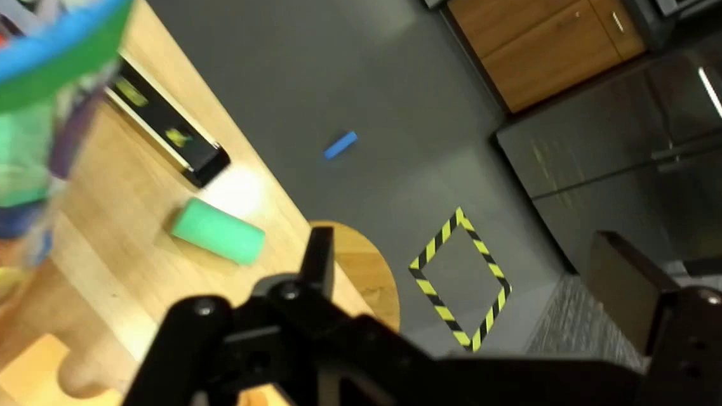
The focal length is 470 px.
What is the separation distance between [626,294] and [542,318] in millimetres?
2395

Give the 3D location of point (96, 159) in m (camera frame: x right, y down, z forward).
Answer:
(-0.234, -0.039, 0.421)

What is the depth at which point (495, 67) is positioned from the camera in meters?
2.437

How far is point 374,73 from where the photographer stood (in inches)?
87.28

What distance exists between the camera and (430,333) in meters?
1.816

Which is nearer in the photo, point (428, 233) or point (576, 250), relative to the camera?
point (428, 233)

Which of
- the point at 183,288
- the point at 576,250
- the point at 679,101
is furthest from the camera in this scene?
the point at 576,250

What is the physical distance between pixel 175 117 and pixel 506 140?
215.1 centimetres

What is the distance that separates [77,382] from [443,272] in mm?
1733

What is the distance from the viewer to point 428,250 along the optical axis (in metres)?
1.982

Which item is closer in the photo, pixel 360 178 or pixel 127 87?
pixel 127 87

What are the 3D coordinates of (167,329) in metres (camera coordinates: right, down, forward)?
(-0.041, 0.027, 0.101)

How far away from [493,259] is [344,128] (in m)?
0.966

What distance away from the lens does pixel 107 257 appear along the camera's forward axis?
40.3 cm

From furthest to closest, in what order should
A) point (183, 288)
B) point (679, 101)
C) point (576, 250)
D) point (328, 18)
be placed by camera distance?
point (576, 250) → point (328, 18) → point (679, 101) → point (183, 288)

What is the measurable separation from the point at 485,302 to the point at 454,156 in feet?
2.443

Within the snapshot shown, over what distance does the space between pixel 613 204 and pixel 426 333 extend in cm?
114.0

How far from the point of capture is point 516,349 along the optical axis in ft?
6.960

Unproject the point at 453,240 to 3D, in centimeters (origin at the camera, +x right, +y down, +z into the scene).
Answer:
(41.9, 16.7, 209.4)

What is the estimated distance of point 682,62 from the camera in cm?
175.9

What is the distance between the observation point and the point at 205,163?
467 millimetres

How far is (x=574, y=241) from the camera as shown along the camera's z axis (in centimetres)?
242.0

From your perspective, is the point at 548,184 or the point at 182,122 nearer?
the point at 182,122
